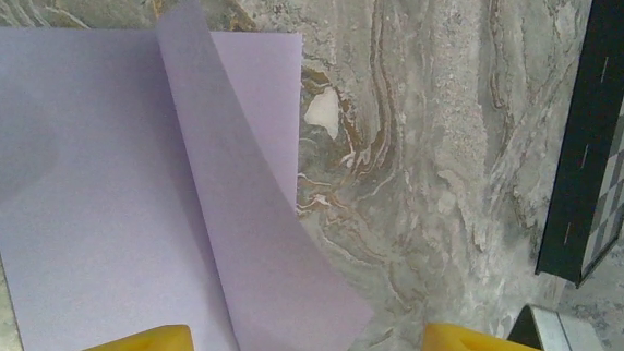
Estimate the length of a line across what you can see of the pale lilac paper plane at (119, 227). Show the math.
Actual size ≈ 9.7 cm
Edges: (1, 256), (295, 186)
Size in the image = √((295 - 1)² + (256 - 186)²) = 302 px
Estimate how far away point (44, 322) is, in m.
0.116
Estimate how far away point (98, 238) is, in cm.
12.0
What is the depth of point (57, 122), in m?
0.106
